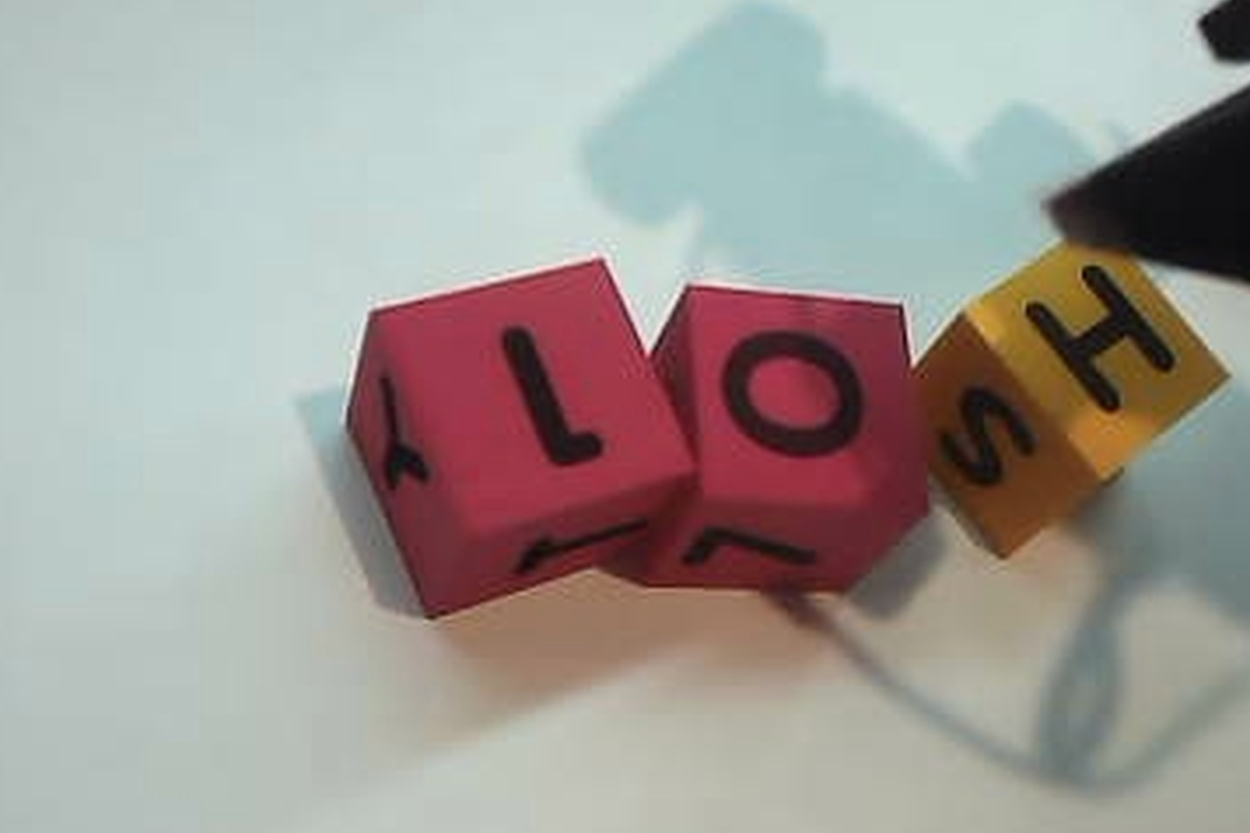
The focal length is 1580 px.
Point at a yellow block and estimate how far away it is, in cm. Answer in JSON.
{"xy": [1066, 365], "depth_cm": 33.3}
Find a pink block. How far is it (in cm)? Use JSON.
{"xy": [516, 432], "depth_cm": 29.5}
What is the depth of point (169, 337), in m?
0.35
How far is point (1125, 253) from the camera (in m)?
0.30
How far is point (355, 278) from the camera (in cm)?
36.5
